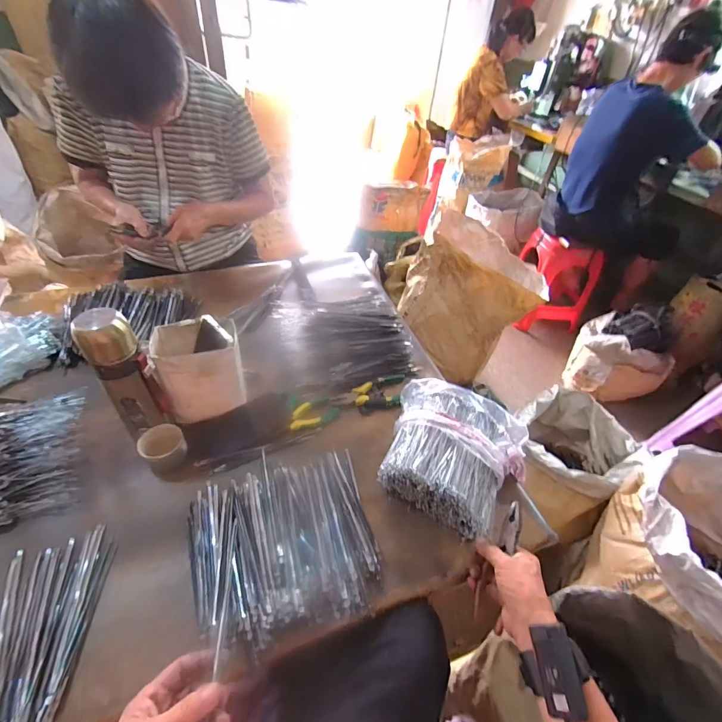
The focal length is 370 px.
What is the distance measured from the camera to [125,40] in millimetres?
610

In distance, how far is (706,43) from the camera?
1283mm

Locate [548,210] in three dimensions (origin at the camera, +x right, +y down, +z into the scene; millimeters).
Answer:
(911, -729, 1813)

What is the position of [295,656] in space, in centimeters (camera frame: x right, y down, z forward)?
(-7.5, 33.7, 42.7)

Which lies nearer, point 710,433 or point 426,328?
point 426,328

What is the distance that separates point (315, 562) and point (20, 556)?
37.7cm

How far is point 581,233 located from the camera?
5.622 feet

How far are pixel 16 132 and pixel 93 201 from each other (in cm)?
168.6

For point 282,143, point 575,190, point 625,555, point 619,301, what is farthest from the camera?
point 282,143

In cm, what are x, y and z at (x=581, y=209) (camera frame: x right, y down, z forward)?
(97.7, -67.3, 166.1)

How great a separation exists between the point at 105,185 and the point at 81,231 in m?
0.544

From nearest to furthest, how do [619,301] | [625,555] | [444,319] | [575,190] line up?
[625,555], [444,319], [575,190], [619,301]

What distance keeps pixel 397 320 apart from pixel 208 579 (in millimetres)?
569

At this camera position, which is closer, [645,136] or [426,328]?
[426,328]

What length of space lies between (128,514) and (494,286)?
3.201ft

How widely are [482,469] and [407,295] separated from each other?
847 millimetres

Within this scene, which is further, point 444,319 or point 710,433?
point 710,433

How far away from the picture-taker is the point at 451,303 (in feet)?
3.903

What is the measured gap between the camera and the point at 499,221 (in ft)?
6.593

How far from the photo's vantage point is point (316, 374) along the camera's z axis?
0.717m

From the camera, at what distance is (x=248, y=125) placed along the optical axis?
3.008ft

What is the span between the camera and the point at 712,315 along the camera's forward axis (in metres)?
1.673

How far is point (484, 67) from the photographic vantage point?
6.841ft
